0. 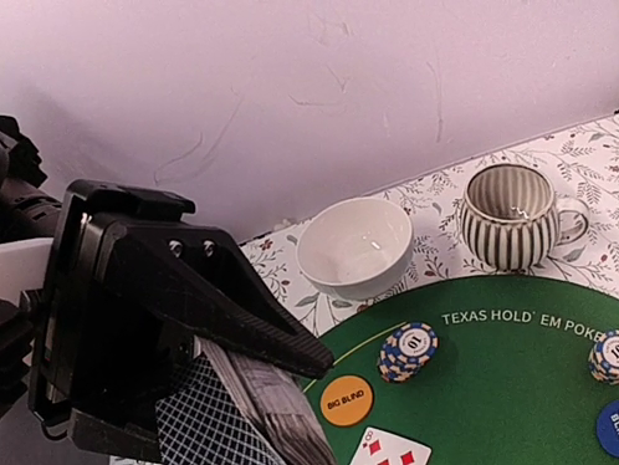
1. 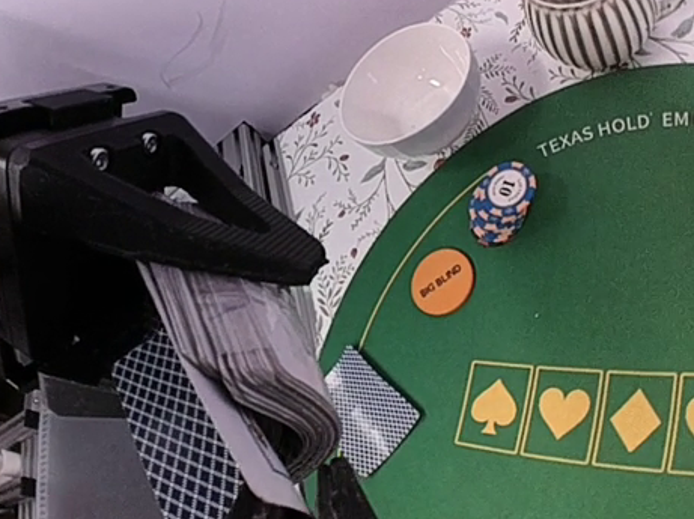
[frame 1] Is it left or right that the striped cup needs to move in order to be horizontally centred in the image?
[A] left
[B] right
[A]
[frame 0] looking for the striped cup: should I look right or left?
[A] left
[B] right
[B]
